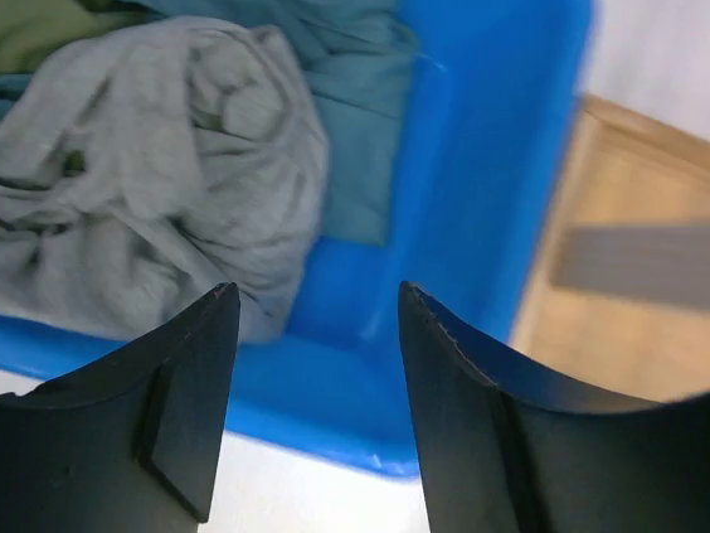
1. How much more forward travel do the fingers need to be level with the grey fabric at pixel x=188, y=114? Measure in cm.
14.7 centimeters ahead.
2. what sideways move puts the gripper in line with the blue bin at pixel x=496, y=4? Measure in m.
Around 0.112 meters to the right.
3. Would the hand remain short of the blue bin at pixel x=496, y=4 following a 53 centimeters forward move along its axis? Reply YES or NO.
NO
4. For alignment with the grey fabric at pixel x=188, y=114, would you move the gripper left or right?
It's left for the grey fabric at pixel x=188, y=114.
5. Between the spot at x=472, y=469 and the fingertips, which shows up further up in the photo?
In the photo, the fingertips appear further up.
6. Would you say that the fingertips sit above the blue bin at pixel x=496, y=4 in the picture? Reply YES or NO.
NO.
